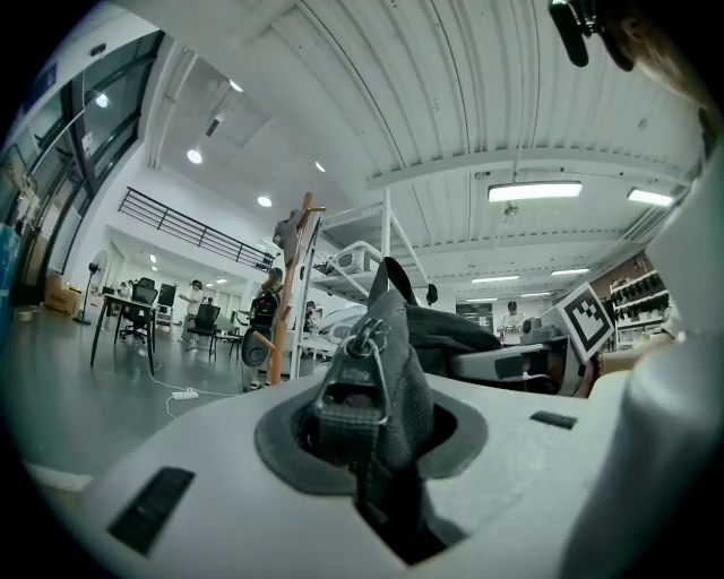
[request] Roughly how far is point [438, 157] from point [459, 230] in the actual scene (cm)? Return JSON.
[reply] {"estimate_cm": 154.8}
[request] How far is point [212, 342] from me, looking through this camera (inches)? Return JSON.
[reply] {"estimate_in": 94.1}
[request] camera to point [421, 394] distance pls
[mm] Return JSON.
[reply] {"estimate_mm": 70}
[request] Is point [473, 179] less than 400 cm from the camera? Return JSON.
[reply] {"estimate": true}
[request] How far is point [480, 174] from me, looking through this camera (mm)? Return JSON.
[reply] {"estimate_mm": 1580}
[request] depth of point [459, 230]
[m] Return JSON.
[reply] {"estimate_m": 2.718}
